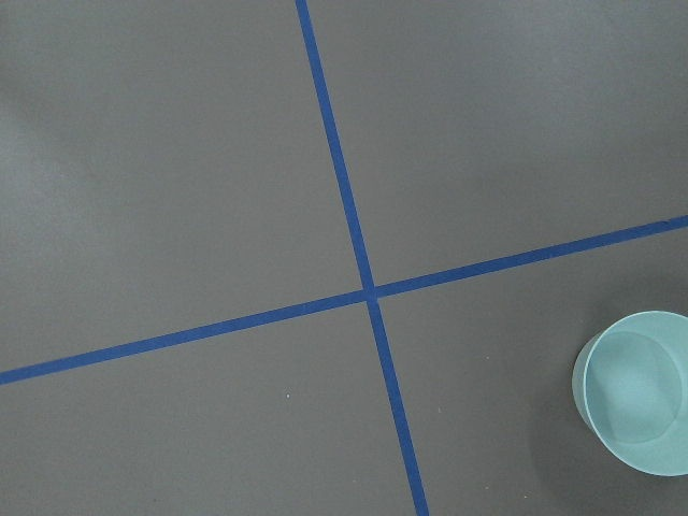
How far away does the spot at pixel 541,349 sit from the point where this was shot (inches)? 17 in
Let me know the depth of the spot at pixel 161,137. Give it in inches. 18 in
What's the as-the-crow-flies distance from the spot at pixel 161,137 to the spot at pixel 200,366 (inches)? 8 in
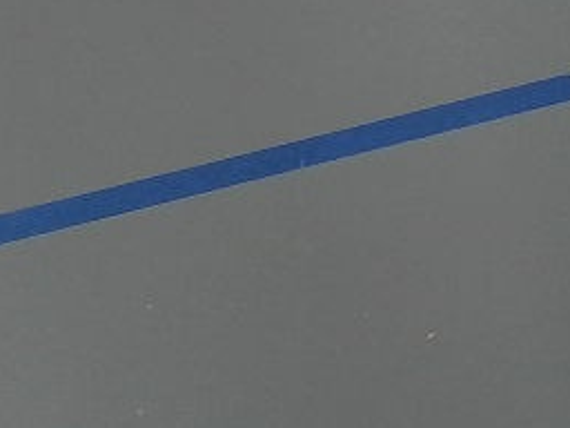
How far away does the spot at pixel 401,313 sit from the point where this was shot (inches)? 15 in
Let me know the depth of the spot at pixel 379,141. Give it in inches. 15 in
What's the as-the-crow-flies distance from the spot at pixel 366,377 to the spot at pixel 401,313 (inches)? 1 in
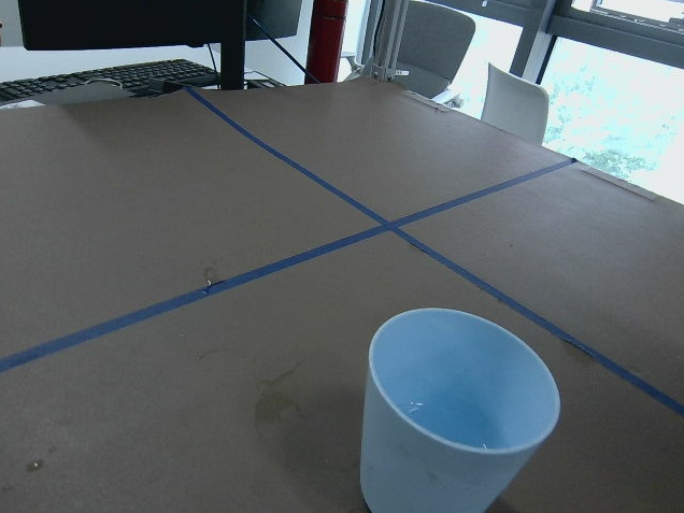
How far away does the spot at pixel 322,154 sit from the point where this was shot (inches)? 23 in
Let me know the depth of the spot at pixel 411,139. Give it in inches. 27 in
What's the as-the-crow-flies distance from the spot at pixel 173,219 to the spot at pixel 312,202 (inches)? 5 in
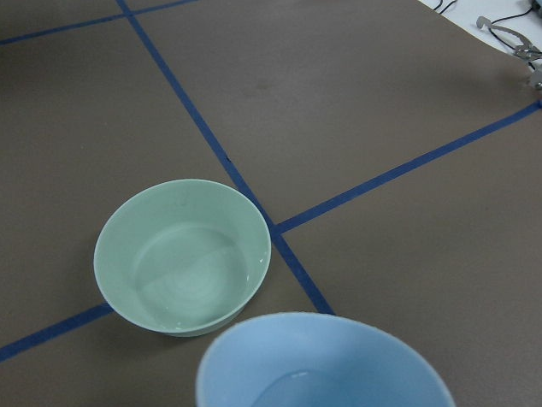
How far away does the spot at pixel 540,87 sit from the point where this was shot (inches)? 18 in
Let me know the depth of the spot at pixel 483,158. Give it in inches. 16 in
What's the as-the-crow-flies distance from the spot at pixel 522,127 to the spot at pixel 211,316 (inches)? 15 in
